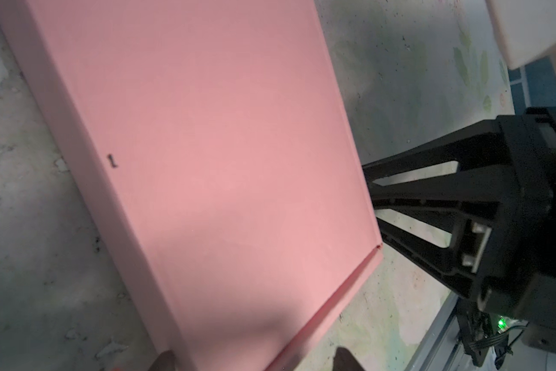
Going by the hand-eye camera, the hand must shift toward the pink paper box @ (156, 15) up.
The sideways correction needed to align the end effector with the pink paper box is 27 millimeters to the left.
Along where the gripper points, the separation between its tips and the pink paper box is 36 millimeters.
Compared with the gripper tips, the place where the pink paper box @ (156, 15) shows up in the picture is higher.
